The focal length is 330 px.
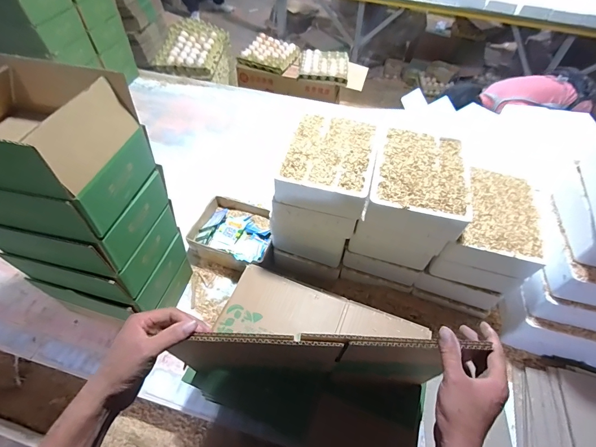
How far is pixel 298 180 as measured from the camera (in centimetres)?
62.3

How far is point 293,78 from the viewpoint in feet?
5.854

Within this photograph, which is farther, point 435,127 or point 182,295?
point 435,127

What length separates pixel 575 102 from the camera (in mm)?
1430

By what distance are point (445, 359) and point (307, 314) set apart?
35.5 cm

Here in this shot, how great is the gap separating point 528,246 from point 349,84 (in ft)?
4.642

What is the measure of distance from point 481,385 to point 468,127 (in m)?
0.911

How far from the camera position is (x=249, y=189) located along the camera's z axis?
3.488 ft

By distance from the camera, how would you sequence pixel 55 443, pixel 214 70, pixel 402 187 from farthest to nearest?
1. pixel 214 70
2. pixel 402 187
3. pixel 55 443

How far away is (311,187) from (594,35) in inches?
99.66

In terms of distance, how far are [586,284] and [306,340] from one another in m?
0.558

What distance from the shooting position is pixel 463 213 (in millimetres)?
588

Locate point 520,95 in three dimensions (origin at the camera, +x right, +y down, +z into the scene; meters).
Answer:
(0.976, -0.563, 1.427)

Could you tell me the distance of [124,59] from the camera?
134.4 cm

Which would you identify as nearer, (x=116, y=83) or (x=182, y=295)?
(x=116, y=83)

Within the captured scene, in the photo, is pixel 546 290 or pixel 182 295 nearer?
pixel 546 290

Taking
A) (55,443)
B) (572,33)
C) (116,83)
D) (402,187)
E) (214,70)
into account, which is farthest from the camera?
(572,33)

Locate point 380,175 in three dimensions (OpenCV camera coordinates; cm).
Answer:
(16.1, -9.4, 64.0)

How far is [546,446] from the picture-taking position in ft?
2.152

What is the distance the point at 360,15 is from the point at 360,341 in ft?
8.476

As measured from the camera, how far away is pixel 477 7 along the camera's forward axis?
2.062 metres

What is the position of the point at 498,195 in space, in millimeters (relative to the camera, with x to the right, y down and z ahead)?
(431, -60, 702)

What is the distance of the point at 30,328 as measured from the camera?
0.774m
